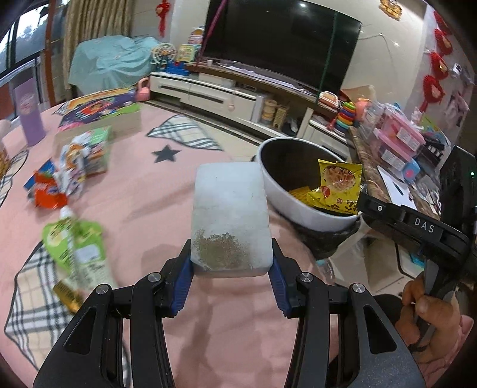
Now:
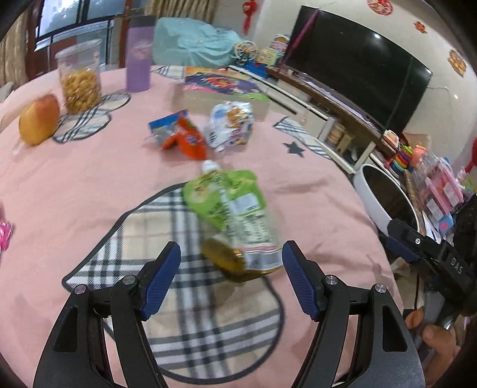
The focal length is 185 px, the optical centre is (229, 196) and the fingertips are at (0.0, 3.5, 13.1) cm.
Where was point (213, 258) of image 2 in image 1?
[64, 300]
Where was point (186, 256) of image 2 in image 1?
[51, 304]
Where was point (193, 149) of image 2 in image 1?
[55, 199]
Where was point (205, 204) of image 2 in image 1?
[58, 249]
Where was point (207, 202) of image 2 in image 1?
[59, 247]
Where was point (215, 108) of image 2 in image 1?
[61, 152]
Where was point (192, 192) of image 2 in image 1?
[48, 236]
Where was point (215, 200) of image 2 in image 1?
[64, 246]
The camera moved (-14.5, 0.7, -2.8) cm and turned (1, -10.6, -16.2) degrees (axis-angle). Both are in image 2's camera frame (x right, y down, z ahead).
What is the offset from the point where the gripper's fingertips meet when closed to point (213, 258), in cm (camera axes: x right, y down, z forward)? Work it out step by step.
In image 1: (64, 300)
Lens distortion: too large to triangulate
Depth ≈ 14.5 cm
Right of the camera = (x - centre x) * depth / focal length = (213 - 229) * 14.5 / 185 = -1.3 cm
Down from the camera = (y - centre y) * depth / focal length = (258 - 196) * 14.5 / 185 = 4.9 cm
From the fingertips = (right, down, depth) - fingertips = (-1.3, 4.9, 14.5) - (0.0, 3.5, 13.1) = (-1.3, 1.4, 1.4) cm
Is that point where the fingertips would close? no
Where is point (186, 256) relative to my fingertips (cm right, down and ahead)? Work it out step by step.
In image 1: (51, 304)
Lens distortion: too large to triangulate
Depth ≈ 15.0 cm
Right of the camera ≈ -3.7 cm
Down from the camera ≈ 5.2 cm
From the fingertips = (right, down, depth) - fingertips = (-3.7, 5.2, 15.0) - (0.0, 3.5, 13.1) = (-3.7, 1.7, 1.9) cm
Is that point where the fingertips would close? no
